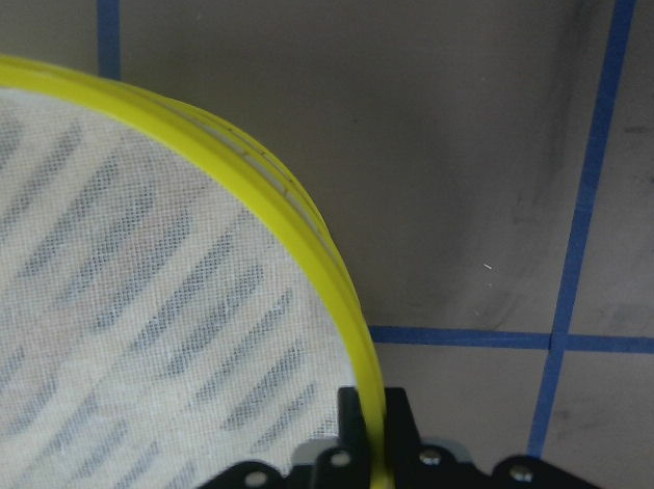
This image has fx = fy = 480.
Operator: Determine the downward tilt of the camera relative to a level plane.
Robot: approximately 75 degrees
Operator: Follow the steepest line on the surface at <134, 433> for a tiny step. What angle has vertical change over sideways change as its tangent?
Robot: approximately 6 degrees
